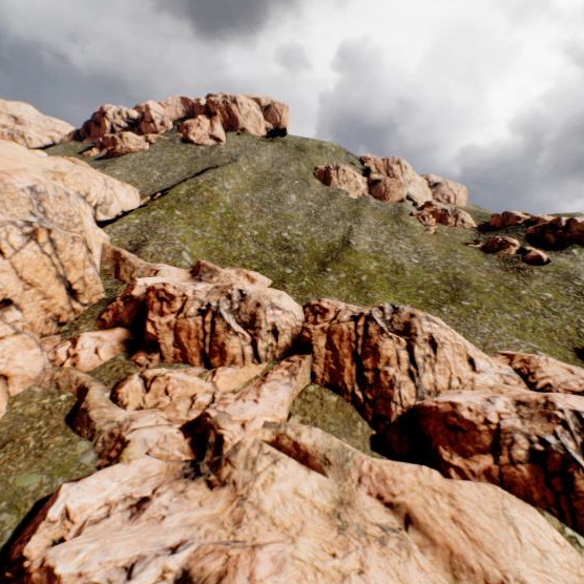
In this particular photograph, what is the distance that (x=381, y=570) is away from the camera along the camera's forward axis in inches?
638

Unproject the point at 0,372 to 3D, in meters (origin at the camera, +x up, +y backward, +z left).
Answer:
(-6.95, -29.96, 25.31)

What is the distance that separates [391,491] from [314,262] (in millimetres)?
39018

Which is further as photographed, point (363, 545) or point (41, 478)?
point (41, 478)

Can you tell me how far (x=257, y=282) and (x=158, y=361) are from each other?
19242 millimetres

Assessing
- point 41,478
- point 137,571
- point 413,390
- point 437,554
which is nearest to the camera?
point 137,571

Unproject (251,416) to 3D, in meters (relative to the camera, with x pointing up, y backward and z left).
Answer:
(-9.56, -26.25, 3.07)

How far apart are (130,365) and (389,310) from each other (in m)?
27.1

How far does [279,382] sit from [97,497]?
1566 cm

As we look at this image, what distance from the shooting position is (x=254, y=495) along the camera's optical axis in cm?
2037

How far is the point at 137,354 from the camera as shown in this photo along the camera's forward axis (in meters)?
35.2

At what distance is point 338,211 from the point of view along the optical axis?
75595 mm

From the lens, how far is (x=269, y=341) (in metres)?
35.8

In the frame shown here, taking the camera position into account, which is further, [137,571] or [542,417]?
[542,417]

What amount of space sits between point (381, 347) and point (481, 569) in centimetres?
1708

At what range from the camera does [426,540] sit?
19.8 metres

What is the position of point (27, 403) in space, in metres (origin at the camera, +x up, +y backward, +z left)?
(-9.43, -29.19, 22.32)

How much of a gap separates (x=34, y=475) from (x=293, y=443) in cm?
1771

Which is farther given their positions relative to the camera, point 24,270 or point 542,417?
point 24,270

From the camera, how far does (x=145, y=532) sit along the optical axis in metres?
17.9

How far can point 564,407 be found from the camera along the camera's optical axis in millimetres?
24731

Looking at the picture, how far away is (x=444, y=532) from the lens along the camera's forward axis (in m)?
19.8

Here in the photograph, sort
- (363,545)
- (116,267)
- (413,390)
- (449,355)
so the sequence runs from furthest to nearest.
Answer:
(116,267) > (449,355) > (413,390) > (363,545)
